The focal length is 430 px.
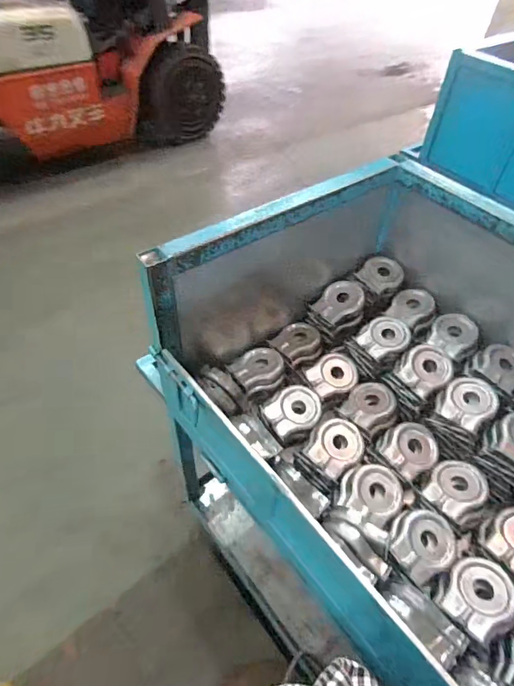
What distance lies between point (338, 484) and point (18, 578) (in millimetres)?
1477

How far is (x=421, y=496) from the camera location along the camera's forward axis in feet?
2.606

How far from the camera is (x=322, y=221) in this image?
100.0cm

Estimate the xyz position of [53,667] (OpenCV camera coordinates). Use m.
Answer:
(-0.514, 0.818, 1.093)

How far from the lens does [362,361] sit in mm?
965

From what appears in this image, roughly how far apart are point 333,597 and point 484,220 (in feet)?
2.408

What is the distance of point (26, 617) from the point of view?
1.530 m

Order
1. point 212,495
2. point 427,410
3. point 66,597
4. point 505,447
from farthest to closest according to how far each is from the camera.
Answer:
point 66,597
point 212,495
point 427,410
point 505,447

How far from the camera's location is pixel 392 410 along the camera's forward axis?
890 millimetres

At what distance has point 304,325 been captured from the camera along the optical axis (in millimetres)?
1036

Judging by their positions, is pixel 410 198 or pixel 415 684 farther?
pixel 410 198

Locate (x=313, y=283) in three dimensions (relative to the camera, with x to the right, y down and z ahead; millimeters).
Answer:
(139, -145, 1065)

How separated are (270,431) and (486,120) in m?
1.466

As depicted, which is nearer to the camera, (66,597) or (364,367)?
(364,367)

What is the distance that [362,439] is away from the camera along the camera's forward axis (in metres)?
0.855

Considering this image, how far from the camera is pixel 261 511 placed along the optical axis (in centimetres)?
78.3

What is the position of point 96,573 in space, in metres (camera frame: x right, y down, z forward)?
(-0.630, 0.903, 1.699)

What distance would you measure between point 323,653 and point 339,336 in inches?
31.60

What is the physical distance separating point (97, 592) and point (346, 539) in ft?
4.528

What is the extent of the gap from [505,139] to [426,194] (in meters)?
0.947

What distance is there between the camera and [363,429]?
866 mm

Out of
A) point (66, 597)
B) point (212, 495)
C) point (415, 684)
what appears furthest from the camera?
point (66, 597)
